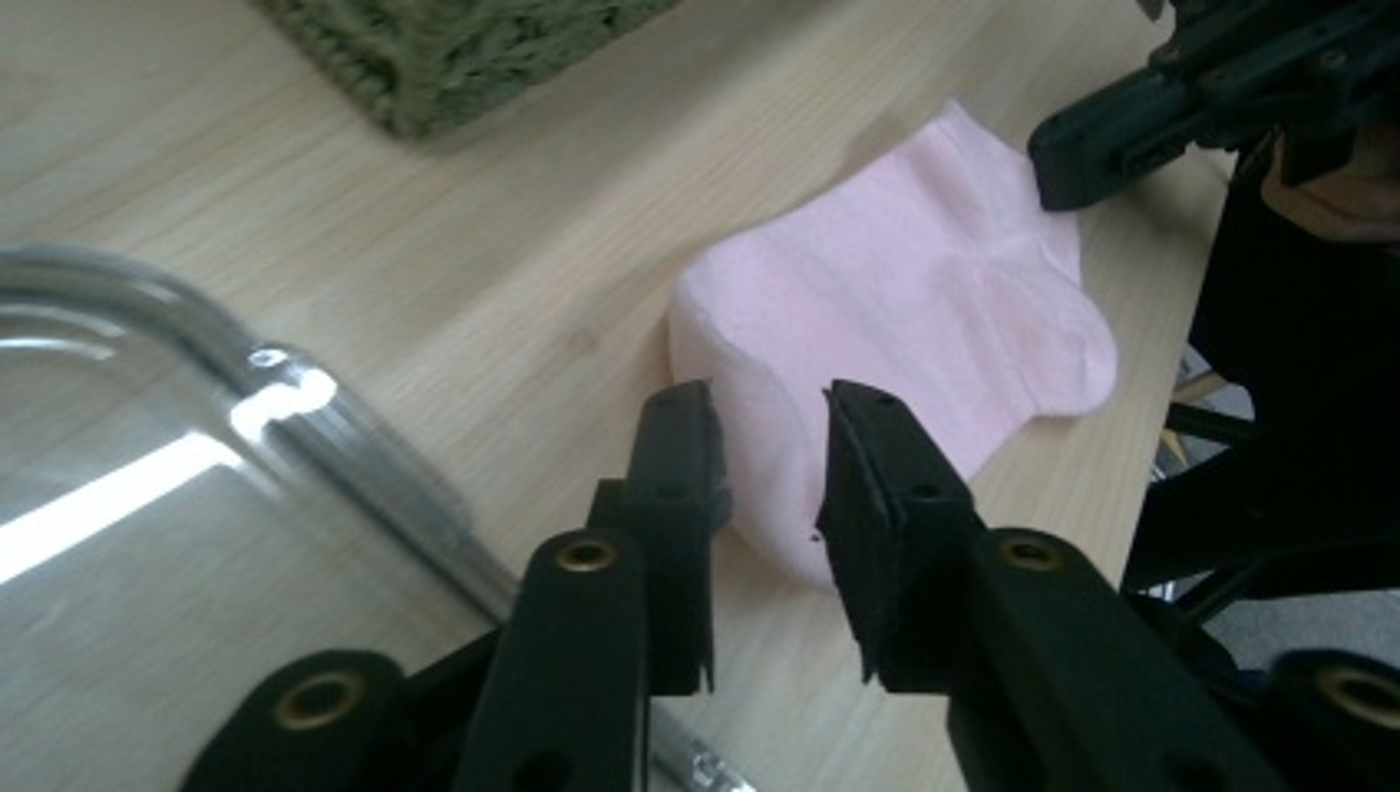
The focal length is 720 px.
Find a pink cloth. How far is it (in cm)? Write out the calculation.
Pixel: (903, 288)
Edge pixels: (795, 210), (973, 473)
Span in pixels = √((973 - 795)² + (473 - 210)²) = 318 px
Real span ≈ 7.9 cm
Distance from the camera = focal length × real span / span in pixels = 720 × 7.9 / 318 = 17.9 cm
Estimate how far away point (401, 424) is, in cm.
12.0
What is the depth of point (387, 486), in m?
0.115
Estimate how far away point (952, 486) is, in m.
0.076
